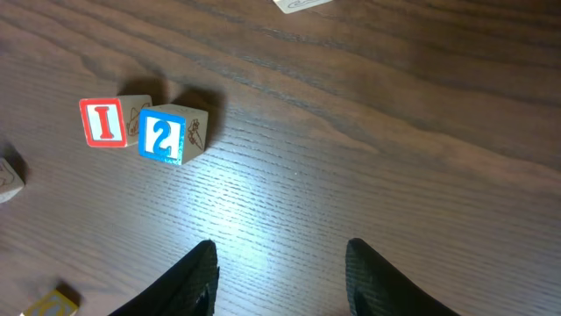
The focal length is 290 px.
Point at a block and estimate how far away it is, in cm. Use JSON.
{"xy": [110, 114], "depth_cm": 16.9}
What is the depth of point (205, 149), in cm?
19.7
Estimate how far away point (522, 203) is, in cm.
16.2
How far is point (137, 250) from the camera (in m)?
0.233
